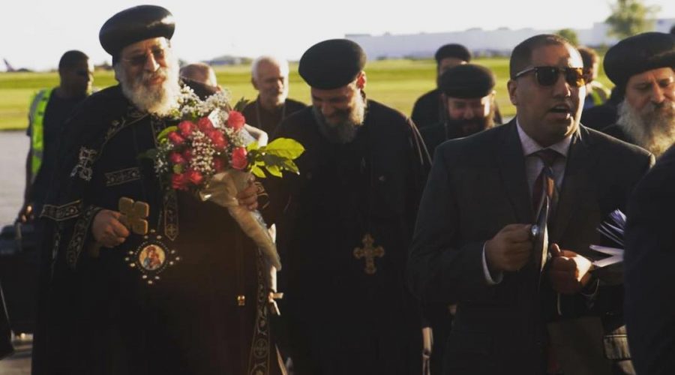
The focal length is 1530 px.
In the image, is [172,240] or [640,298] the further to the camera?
[172,240]

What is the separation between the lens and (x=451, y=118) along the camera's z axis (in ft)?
30.8

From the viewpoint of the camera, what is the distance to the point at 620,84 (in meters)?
7.29

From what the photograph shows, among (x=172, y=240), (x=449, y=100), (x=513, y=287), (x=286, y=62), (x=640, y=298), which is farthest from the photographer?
(x=286, y=62)

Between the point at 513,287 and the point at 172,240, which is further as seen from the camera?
the point at 172,240

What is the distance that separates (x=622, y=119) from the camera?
707cm

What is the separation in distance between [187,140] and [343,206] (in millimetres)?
1229

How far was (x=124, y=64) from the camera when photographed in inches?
288

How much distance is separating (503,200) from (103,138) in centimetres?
251

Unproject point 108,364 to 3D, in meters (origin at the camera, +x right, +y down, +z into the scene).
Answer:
(-1.09, 0.84, 7.25)

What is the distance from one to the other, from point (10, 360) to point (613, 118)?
201 inches

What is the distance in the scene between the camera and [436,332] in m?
9.15

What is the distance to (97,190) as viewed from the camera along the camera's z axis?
23.6 ft

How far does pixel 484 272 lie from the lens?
520cm

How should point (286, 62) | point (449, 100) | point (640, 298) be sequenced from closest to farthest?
1. point (640, 298)
2. point (449, 100)
3. point (286, 62)

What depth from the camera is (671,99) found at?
7.04 m

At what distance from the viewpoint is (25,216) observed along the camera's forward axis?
11992 mm

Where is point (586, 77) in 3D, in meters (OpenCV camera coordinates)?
(0.92, -0.40, 5.62)

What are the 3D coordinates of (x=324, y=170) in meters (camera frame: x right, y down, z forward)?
(-0.07, -0.09, 7.90)

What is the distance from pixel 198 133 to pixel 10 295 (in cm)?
429

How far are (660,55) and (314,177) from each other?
190cm

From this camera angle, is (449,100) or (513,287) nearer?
(513,287)

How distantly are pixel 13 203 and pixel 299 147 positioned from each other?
57.2 ft
